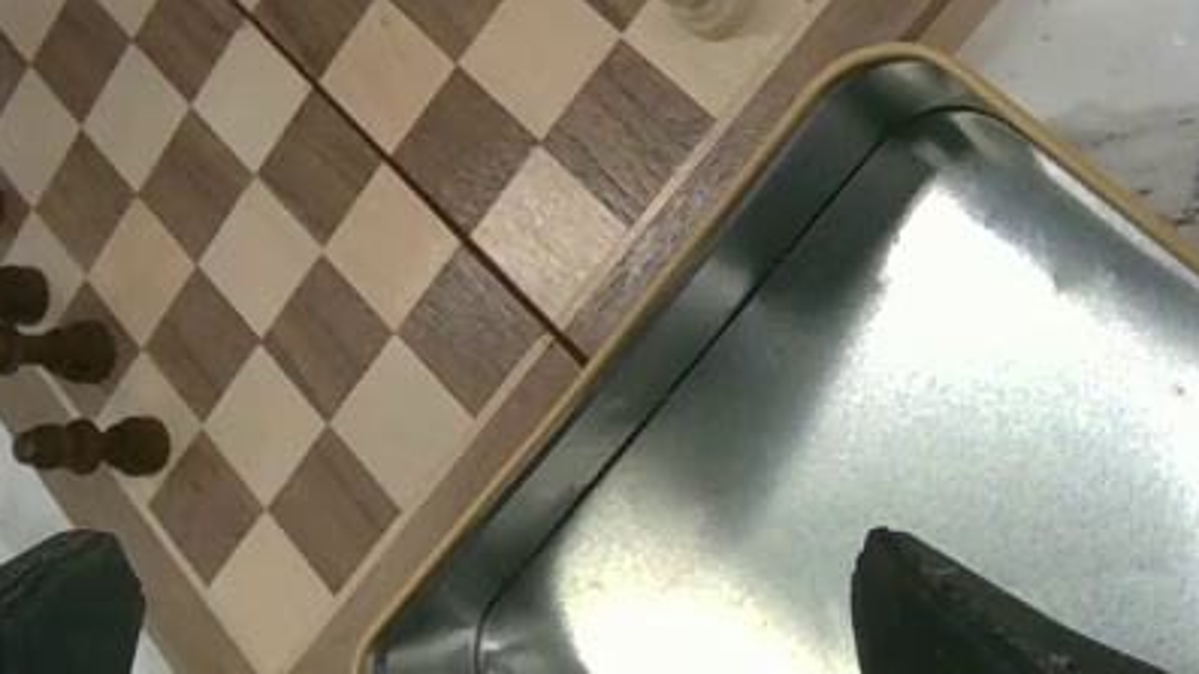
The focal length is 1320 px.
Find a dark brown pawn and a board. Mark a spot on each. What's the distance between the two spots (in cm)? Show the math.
Dark brown pawn: at (77, 445), depth ≈ 33.0 cm
Board: at (360, 143), depth ≈ 32.2 cm
Difference in the image plane ≈ 10.4 cm
Depth difference = 33.0 - 32.2 = 0.8 cm
Total distance = √(difference in the image plane² + depth difference²) = √(10.4² + 0.8²) = 10.4 cm
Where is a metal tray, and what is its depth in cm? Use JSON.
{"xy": [937, 355], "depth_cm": 27.4}
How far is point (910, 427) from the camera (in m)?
0.276
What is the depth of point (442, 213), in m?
0.310
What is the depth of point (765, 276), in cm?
28.9
